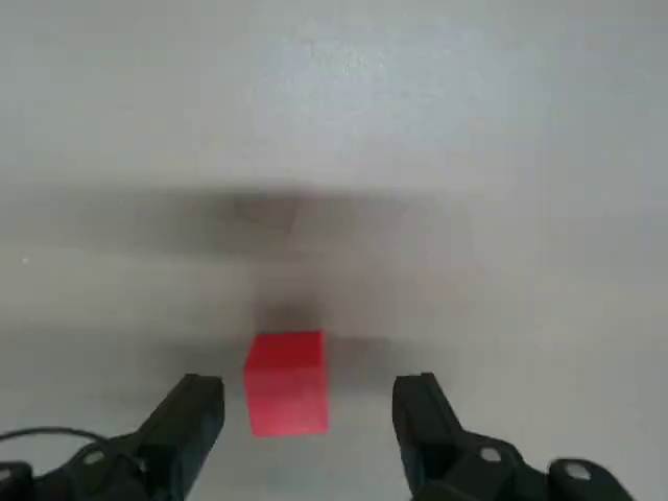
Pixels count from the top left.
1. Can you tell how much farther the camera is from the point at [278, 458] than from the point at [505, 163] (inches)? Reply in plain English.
1.5 in more distance.
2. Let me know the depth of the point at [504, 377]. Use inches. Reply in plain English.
8.4 in, roughly.
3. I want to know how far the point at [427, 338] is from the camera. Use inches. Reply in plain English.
I'd estimate 8.2 in.
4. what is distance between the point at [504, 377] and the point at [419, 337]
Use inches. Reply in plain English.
Somewhere around 2.1 in.
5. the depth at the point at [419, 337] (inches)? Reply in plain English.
It's 8.1 in away.
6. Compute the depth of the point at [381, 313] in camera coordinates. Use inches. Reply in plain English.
It's about 8.0 in away.
